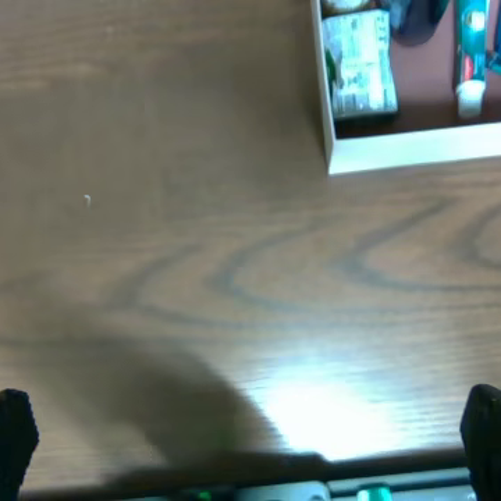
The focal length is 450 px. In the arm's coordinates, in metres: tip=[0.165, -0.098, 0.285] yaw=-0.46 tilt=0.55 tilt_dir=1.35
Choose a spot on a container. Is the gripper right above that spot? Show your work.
Container: pixel (486, 135)
Spot straight below the gripper: (285, 317)
Offset right in the picture: about 0.138 m
Offset up in the picture: about 0.130 m
Picture right, in the arm's axes = (cos(yaw), sin(yaw)) = (cos(-0.46), sin(-0.46)) = (0.896, -0.444)
Picture up, in the arm's axes = (-sin(yaw), cos(yaw)) = (0.444, 0.896)
Move = offset right * picture right + offset up * picture up = 0.138 * (0.896, -0.444) + 0.130 * (0.444, 0.896) = (0.181, 0.055) m
Goal = tip + move = (0.165, -0.098) + (0.181, 0.055) = (0.346, -0.043) m
Distance to move = sqrt(0.181^2 + 0.055^2) = 0.189 m
Lined up (within 0.02 m)? 0.189 >= 0.02, so no
